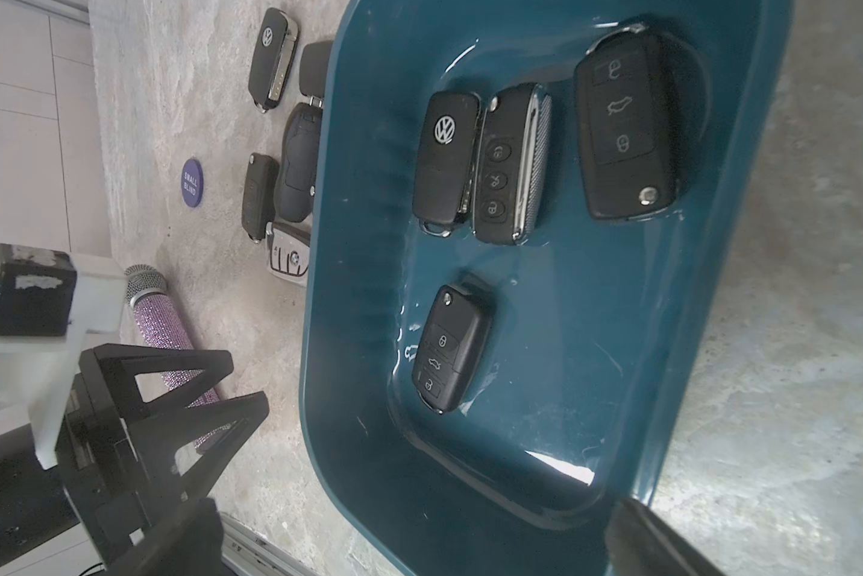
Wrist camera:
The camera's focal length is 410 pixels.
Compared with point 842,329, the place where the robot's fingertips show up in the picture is lower.
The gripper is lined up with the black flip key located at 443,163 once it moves 1.6 cm to the right and 4.5 cm up.
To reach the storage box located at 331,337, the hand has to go left.
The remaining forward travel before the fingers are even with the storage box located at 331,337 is 11.9 cm.
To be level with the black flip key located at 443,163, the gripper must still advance 15.1 cm.
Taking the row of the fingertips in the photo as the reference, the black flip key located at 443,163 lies above it.
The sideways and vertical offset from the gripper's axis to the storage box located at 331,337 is 4.4 cm to the left and 3.4 cm down.
